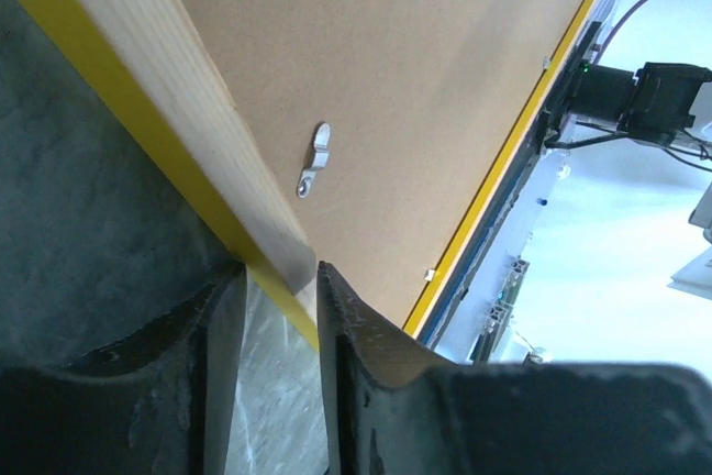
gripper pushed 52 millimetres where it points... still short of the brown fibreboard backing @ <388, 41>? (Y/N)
Y
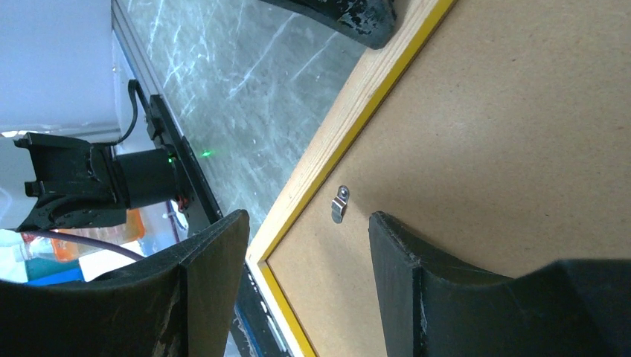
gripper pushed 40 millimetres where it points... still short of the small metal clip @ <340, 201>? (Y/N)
N
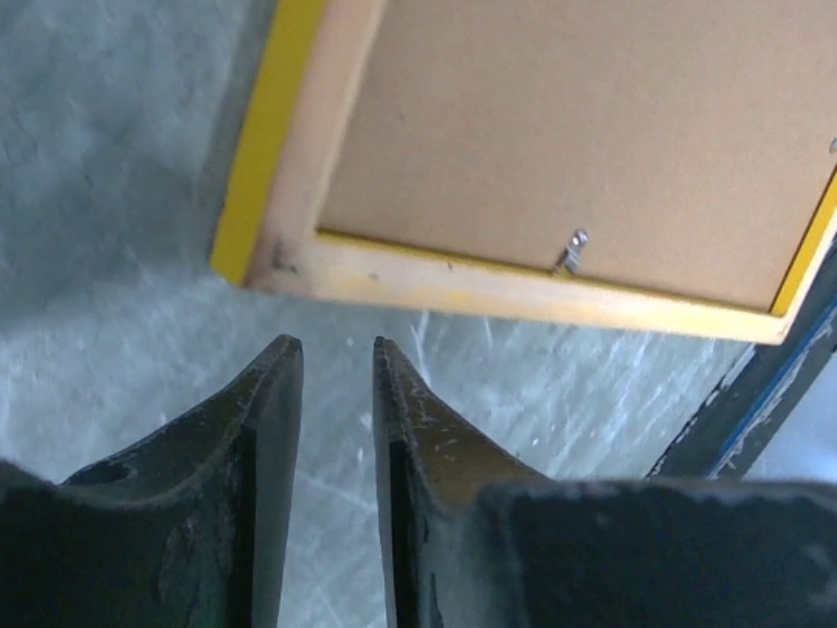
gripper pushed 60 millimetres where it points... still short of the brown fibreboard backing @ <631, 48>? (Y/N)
Y
